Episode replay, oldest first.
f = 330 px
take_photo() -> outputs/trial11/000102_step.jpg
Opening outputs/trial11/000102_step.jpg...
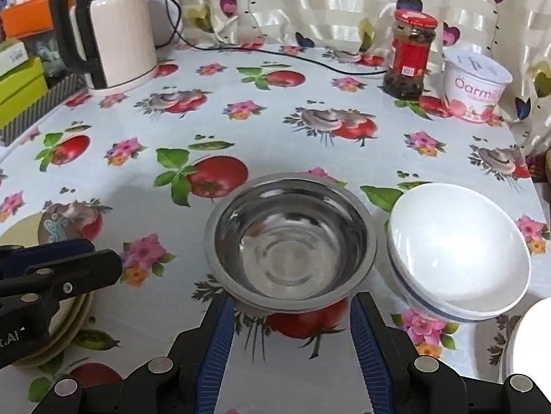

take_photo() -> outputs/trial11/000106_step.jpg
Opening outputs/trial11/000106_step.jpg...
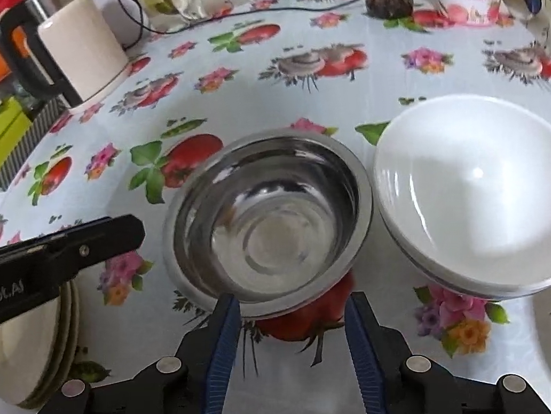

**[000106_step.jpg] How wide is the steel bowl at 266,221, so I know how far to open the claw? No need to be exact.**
around 13 cm

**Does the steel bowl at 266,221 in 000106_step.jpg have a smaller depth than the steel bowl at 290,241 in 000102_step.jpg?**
yes

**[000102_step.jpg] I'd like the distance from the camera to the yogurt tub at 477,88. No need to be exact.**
around 39 cm

